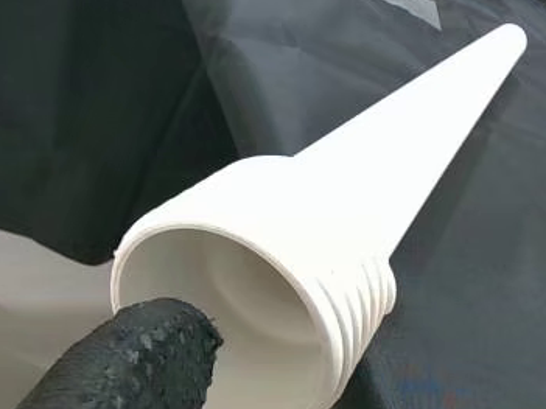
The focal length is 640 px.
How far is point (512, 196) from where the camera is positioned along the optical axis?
29.4 cm

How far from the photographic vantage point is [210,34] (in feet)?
1.035

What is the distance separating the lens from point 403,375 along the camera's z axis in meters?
0.183

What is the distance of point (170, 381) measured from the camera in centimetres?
8.4

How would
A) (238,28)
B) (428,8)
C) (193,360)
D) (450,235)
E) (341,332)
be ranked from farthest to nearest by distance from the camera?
(428,8), (238,28), (450,235), (341,332), (193,360)

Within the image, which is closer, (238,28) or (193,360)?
(193,360)

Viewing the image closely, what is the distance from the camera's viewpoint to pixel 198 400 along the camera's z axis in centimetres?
9.6

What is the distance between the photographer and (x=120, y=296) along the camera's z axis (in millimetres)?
161

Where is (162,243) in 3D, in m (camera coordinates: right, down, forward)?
(-0.027, 0.010, 0.163)

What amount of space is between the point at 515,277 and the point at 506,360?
0.050 m

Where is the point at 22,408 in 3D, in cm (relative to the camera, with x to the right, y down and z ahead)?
(-2.7, 2.2, 7.1)

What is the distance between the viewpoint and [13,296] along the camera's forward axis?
93.4 cm

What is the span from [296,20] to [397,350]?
0.664 ft

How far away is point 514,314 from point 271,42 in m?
0.170

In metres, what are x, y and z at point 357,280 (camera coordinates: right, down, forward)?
(0.020, 0.018, 0.146)

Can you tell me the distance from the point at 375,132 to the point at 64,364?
0.153 metres

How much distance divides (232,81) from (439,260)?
0.405 ft

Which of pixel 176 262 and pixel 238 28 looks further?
pixel 238 28

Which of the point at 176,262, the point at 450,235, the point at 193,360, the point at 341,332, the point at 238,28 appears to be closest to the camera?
the point at 193,360

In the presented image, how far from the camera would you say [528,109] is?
395 millimetres

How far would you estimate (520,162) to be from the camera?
328 mm

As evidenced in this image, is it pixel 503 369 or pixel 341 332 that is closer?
pixel 341 332
